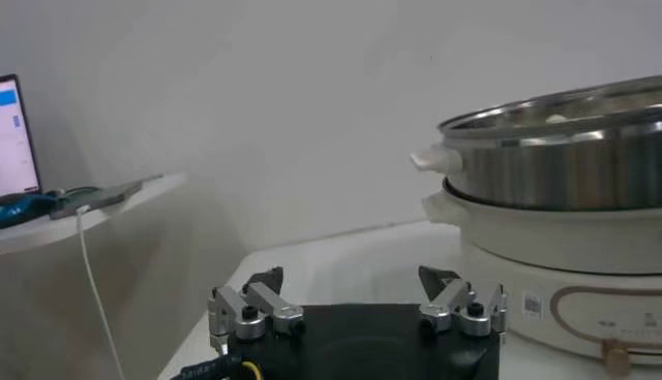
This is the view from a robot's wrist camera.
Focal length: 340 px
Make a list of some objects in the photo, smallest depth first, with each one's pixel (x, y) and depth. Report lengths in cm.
stainless steel steamer pot: [598, 148]; 24.1 cm
white electric cooker: [555, 199]; 26.9 cm
gray flat device: [98, 198]; 43.0 cm
blue object: [14, 209]; 43.2 cm
laptop: [19, 172]; 65.7 cm

